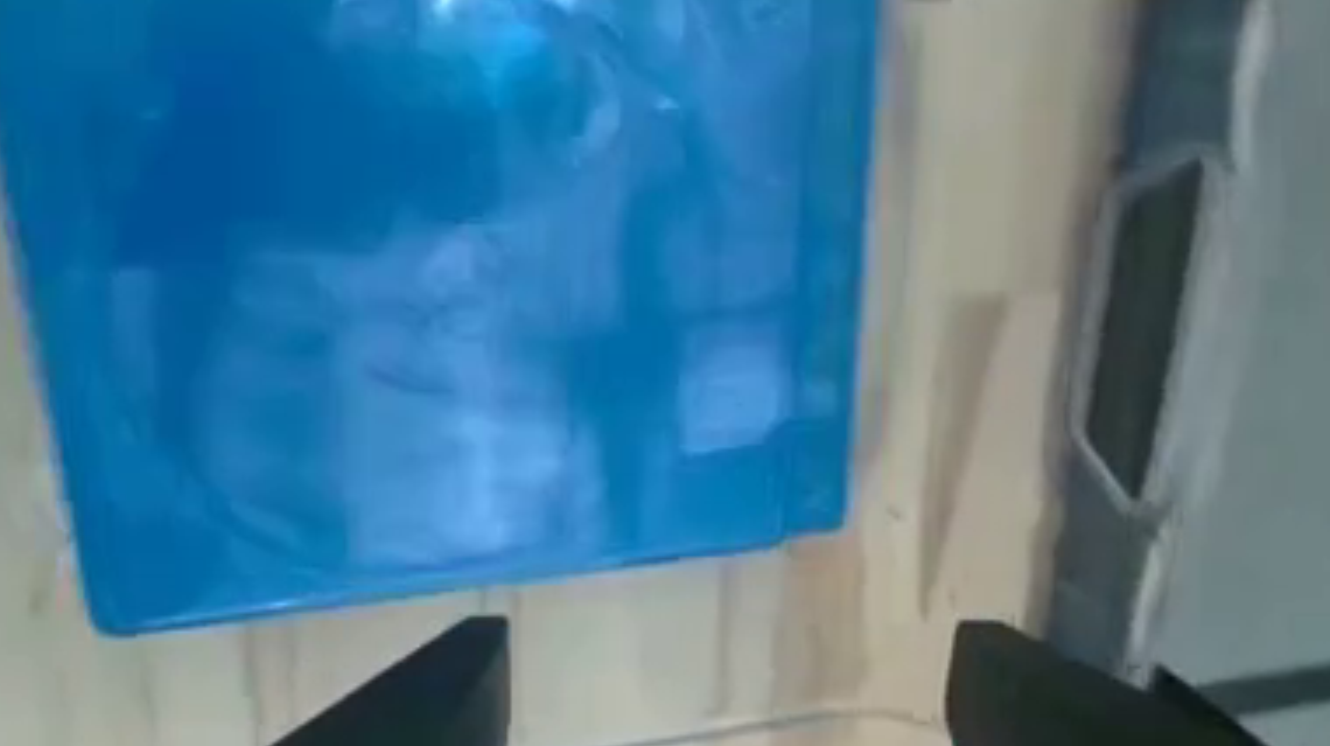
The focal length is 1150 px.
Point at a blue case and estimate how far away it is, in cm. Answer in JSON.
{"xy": [432, 183], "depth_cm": 23.3}
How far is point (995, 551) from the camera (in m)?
0.353
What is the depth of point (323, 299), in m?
0.236
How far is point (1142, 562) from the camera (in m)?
0.362
